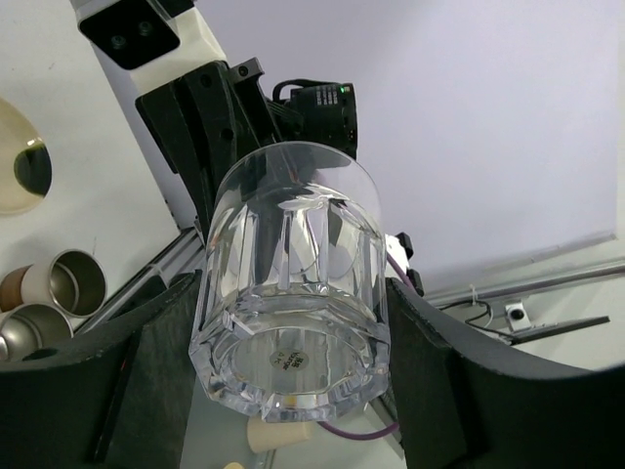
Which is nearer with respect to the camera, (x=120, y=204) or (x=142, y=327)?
(x=142, y=327)

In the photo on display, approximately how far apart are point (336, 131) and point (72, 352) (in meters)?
0.257

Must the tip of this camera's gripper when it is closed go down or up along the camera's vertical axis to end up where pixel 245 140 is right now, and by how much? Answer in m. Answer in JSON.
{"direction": "up", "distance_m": 0.074}

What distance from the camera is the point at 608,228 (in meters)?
0.773

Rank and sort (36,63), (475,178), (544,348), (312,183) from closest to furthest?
(312,183) → (36,63) → (475,178) → (544,348)

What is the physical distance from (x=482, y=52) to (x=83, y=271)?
0.708 metres

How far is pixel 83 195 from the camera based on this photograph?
1.858ft

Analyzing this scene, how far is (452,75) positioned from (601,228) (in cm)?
44.5

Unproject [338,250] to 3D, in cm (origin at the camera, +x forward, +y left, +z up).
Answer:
(13.3, -0.9, -0.5)

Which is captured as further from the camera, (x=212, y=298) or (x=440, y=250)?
(x=440, y=250)

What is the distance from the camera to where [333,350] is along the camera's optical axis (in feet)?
0.392

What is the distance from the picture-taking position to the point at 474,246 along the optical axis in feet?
2.652

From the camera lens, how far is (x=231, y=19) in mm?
667

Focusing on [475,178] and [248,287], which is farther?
[475,178]

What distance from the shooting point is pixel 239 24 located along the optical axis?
670mm

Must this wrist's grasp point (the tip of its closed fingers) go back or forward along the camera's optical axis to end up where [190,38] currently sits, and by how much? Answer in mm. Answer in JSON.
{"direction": "forward", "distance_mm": 66}

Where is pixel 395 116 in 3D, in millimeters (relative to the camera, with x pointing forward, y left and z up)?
(713, -157, 225)

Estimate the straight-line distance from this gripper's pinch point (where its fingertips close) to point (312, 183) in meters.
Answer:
0.039

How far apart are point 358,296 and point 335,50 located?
652 mm

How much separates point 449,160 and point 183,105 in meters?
0.631

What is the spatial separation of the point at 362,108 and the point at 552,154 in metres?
0.372

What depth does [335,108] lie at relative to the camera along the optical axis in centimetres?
29.7

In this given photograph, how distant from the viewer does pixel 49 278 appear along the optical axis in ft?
1.273

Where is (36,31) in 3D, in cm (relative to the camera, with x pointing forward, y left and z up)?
(55.9, 40.6, 30.3)

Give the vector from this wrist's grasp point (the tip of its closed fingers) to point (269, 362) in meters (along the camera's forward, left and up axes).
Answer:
(-0.027, 0.008, -0.022)

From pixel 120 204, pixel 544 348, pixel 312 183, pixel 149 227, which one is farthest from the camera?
pixel 544 348

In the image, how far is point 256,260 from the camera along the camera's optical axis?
0.419 ft
